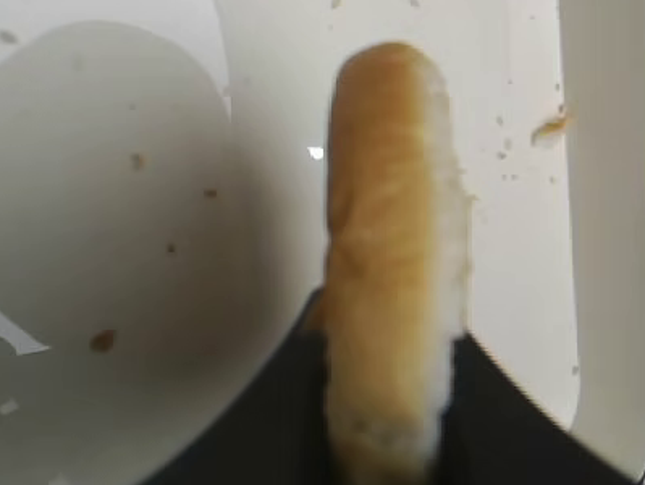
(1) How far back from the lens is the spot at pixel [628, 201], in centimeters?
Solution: approximately 22.4 cm
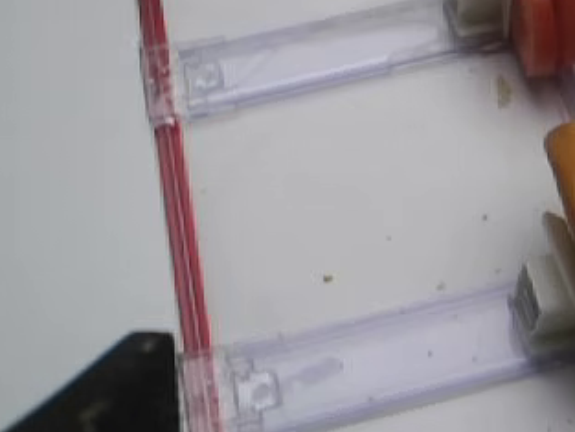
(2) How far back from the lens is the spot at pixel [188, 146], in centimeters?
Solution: approximately 37.6 cm
